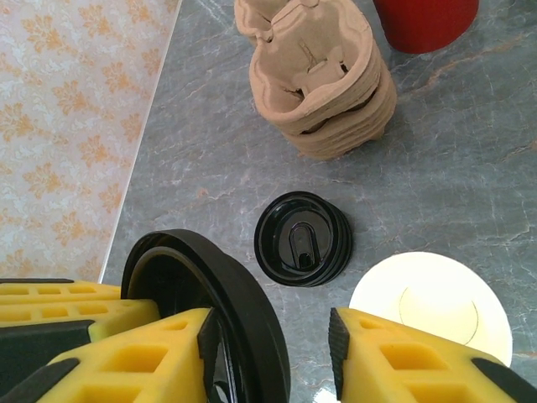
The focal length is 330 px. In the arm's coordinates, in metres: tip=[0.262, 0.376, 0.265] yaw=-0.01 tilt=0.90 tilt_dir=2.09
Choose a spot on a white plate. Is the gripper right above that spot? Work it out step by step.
White plate: at (432, 302)
Where the gripper would land: (273, 322)
Gap right in the image ~ 0.011 m
Gap up in the image ~ 0.001 m
Image right, in the arm's axes = (cos(yaw), sin(yaw)) = (cos(-0.01), sin(-0.01)) = (1.000, -0.010)
Image up, in the arm's axes = (-sin(yaw), cos(yaw)) = (0.010, 1.000)
Move = gap right * image right + gap up * image up = 0.011 * (1.000, -0.010) + 0.001 * (0.010, 1.000) = (0.011, 0.001) m
Target = tip + move = (0.262, 0.376) + (0.011, 0.001) = (0.273, 0.377) m
Distance to move = sqrt(0.011**2 + 0.001**2) = 0.011 m
Lined up (within 0.02 m)? 0.011 < 0.02, so yes
